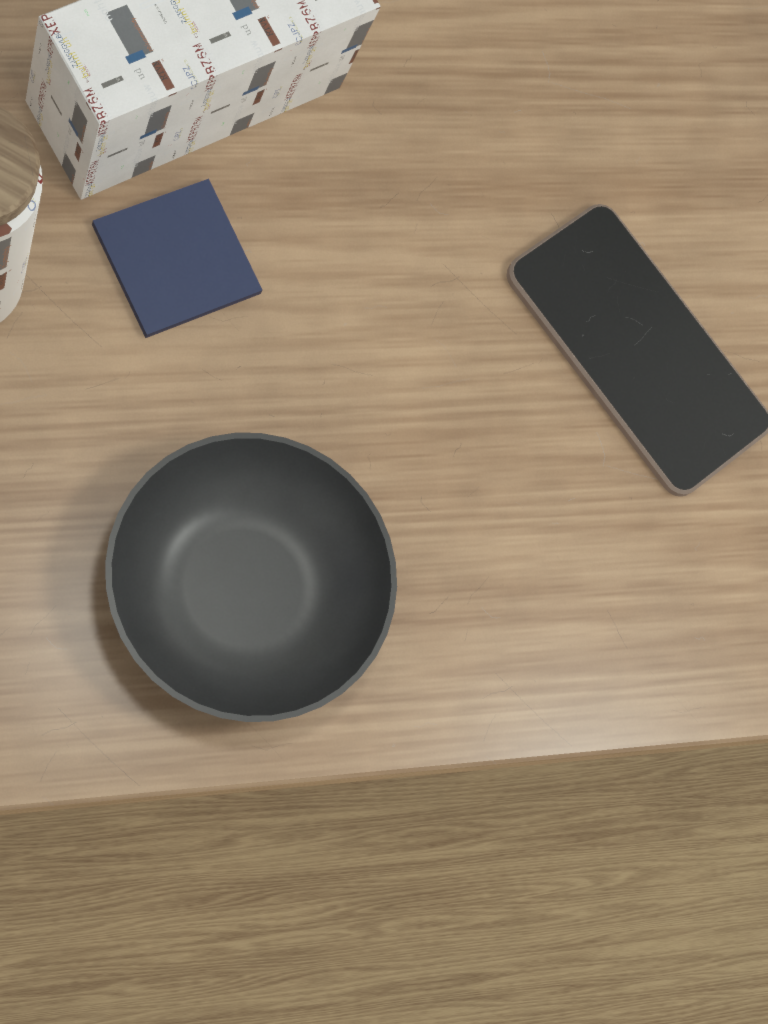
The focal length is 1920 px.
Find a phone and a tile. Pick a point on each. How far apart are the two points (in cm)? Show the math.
Phone: at (639, 349), depth ≈ 105.0 cm
Tile: at (176, 257), depth ≈ 99.9 cm
Offset in the image plane ≈ 25.1 cm
Depth offset = 105.0 - 99.9 = 5.1 cm
Straight-line distance = sqrt(offset in the image plane^2 + depth offset^2) = sqrt(25.1^2 + 5.1^2) = 25.6 cm
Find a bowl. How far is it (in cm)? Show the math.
Position in the image: (251, 577)
Edge pixels: (106, 577), (396, 577)
Size in the image = 396 - 106 = 290 px
True size ≈ 14.4 cm
Distance = focal length * true size / size in the image = 1920 * 14.4 / 290 = 95.3 cm
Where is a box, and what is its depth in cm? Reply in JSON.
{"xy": [179, 75], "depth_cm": 92.8}
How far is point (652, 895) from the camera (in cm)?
167.0
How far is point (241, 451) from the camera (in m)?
0.961
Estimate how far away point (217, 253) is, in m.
1.005
